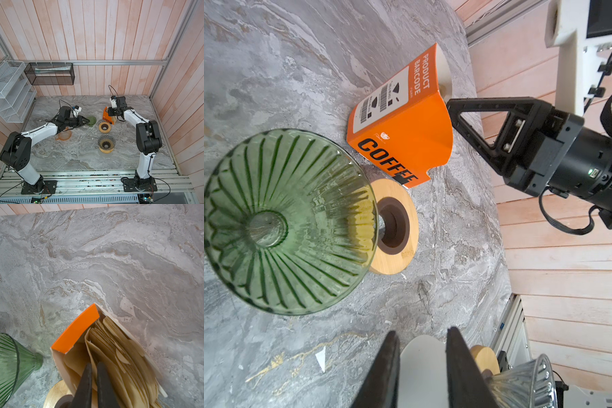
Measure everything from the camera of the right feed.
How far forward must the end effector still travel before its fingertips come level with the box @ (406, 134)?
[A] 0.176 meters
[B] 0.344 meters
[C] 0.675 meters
A

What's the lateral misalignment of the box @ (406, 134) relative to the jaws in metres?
left 0.013 meters

